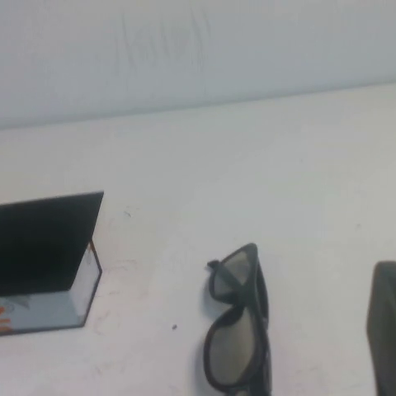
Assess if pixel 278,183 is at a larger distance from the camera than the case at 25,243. Yep.
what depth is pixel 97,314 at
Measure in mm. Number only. 376
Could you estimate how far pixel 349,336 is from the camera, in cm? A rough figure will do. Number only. 32
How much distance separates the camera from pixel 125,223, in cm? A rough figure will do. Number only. 49
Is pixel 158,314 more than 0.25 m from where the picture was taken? Yep.
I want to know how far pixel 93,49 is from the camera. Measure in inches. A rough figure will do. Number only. 28
